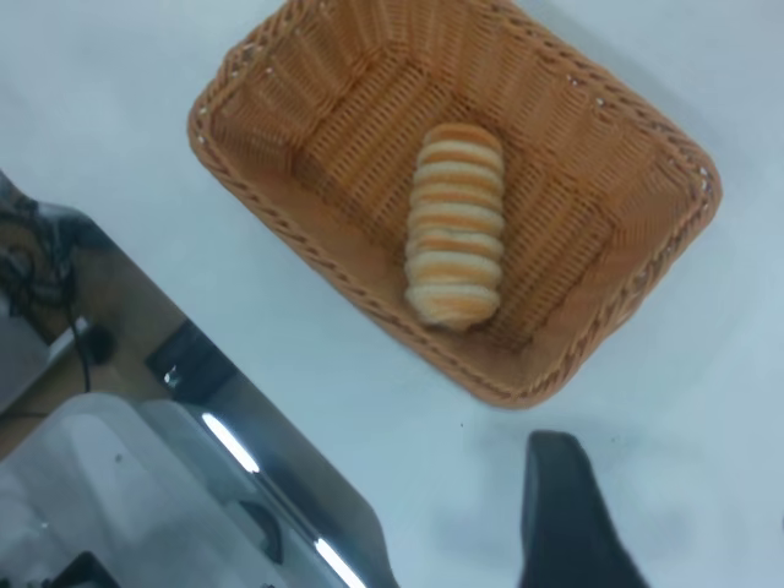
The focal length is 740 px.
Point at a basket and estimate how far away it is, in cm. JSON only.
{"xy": [576, 159], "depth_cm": 51.0}
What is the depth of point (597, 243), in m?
0.520
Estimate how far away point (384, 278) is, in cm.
48.8
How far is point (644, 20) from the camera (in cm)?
54.4
